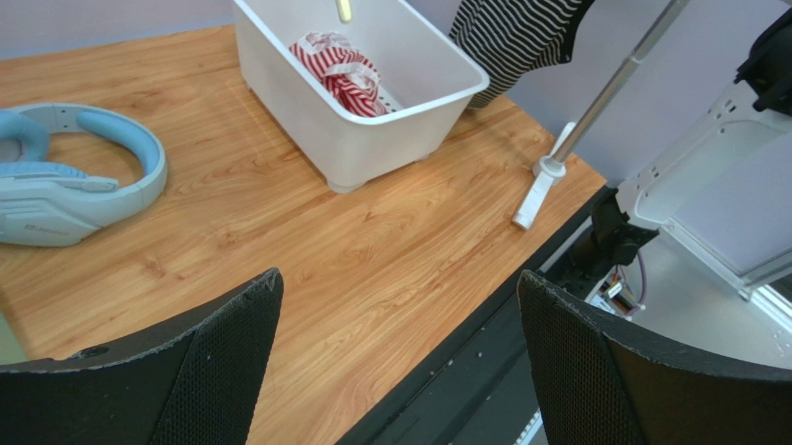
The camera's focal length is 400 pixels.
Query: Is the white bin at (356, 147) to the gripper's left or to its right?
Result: Left, judging by the image.
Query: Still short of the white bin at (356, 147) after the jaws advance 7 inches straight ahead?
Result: Yes
